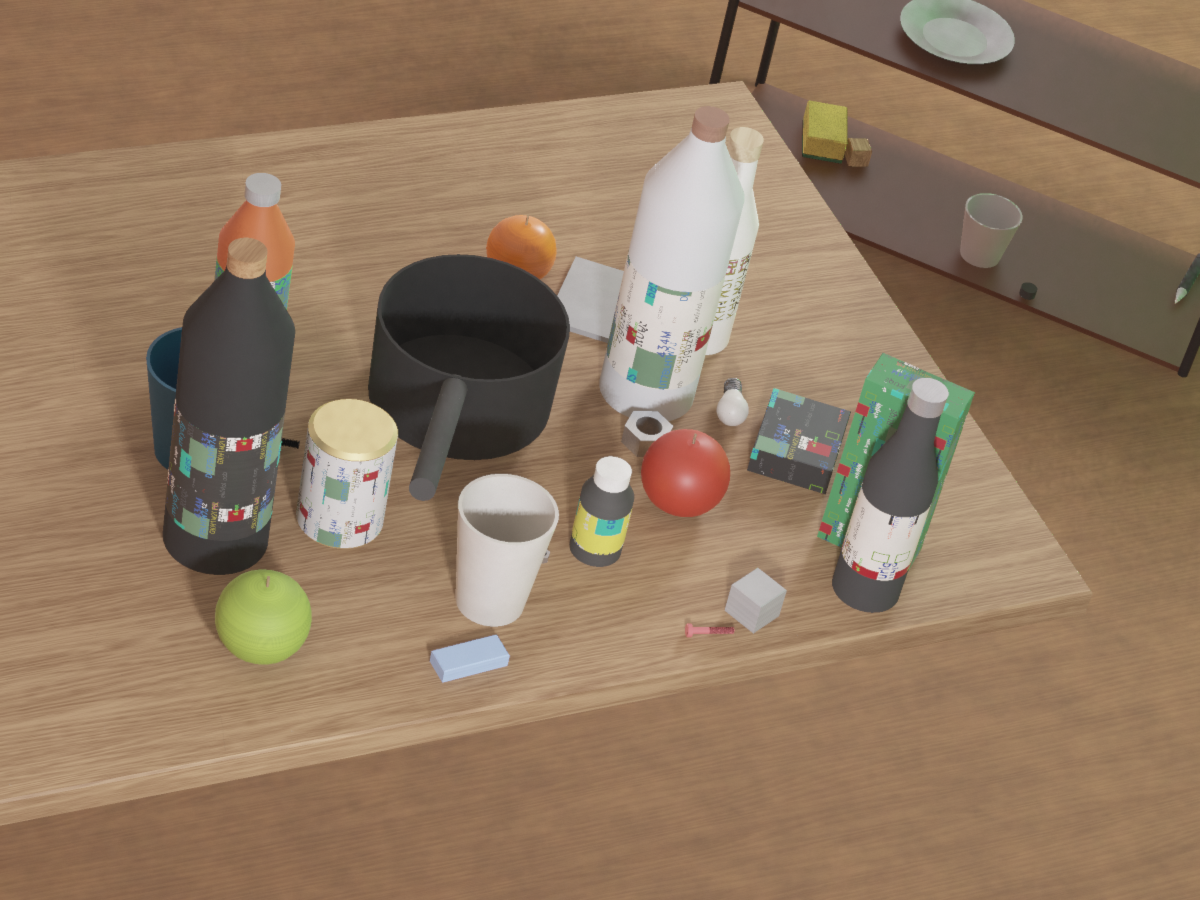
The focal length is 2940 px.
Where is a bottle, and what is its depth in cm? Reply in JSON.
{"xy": [603, 514], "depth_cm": 246.2}
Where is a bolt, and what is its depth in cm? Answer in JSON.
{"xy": [707, 630], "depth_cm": 245.9}
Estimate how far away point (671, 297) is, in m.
2.551
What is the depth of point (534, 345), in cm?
265.7
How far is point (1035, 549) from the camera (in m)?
2.613
